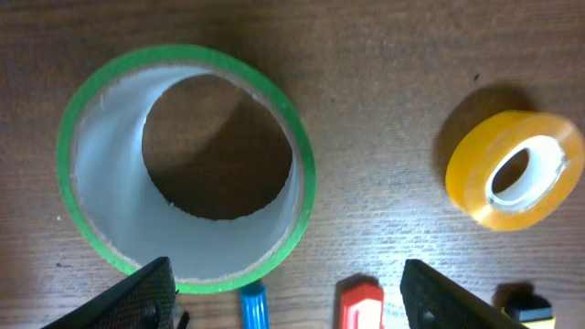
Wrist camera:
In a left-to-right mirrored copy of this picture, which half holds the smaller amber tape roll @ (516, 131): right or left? Left
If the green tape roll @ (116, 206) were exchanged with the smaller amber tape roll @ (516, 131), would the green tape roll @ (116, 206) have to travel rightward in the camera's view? Yes
